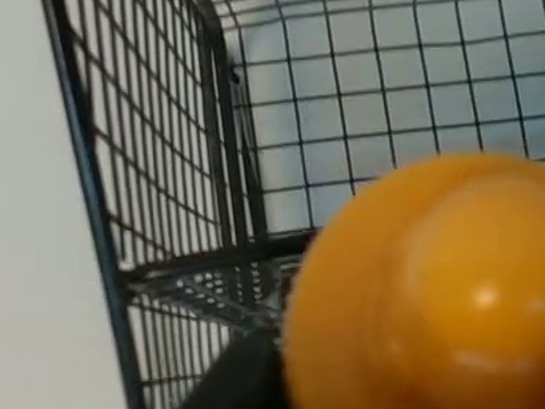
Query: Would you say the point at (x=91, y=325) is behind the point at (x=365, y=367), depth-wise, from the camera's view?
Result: yes
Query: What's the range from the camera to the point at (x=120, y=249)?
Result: 7.5 in
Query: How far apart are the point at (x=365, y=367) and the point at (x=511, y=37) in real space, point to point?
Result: 11.9 in
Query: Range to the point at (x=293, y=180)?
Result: 15.1 in
